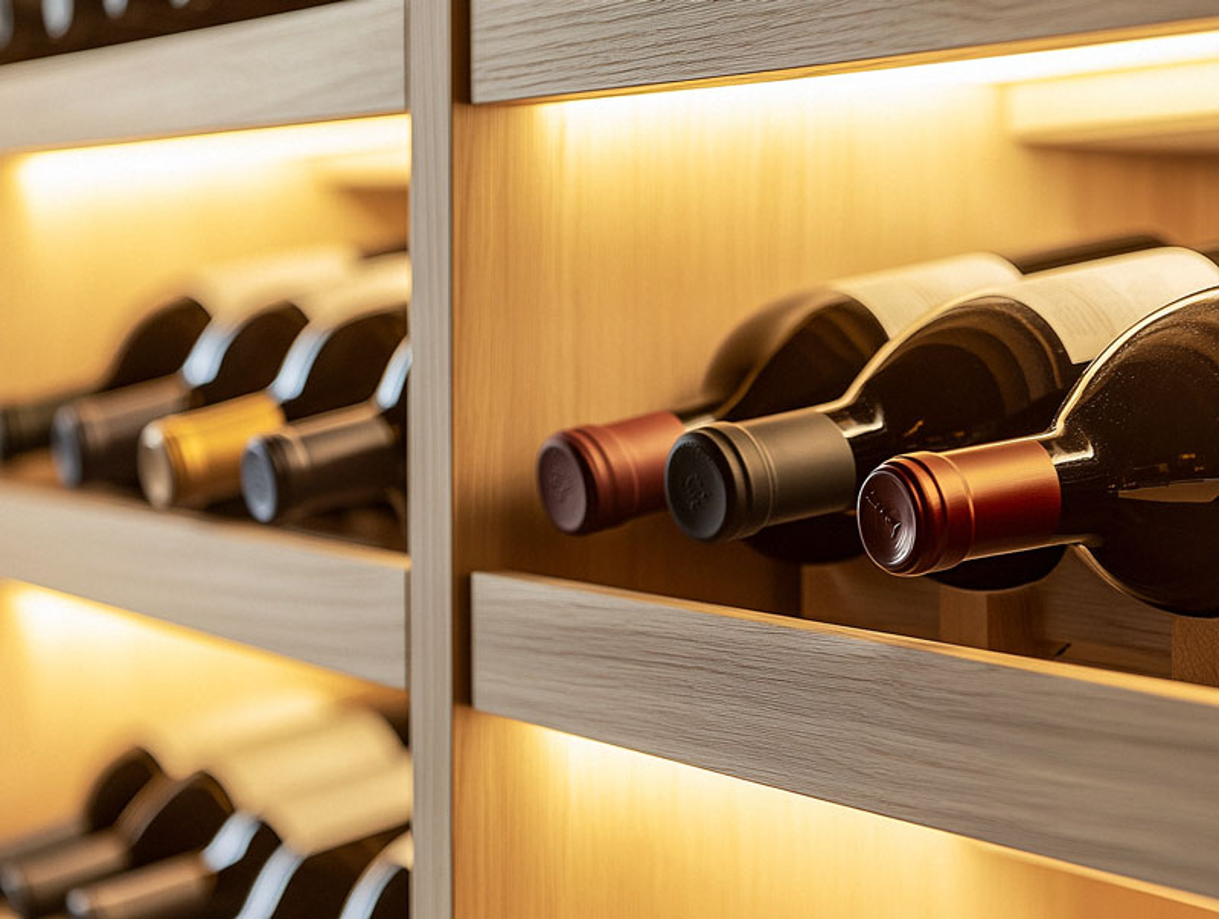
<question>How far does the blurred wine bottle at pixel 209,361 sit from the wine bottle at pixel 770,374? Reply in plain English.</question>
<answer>26 centimeters</answer>
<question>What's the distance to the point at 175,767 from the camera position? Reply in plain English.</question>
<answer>I'd estimate 88 centimeters.</answer>
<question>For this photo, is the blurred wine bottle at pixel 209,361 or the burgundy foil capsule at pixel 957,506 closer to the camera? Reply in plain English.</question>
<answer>Going with the burgundy foil capsule.</answer>
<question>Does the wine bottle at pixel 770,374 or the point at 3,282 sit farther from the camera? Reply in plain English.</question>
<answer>The point at 3,282 is further away.</answer>
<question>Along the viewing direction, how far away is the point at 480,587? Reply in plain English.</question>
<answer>Close to 64 centimeters.</answer>
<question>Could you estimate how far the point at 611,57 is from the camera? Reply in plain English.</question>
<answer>It's 60 centimeters away.</answer>
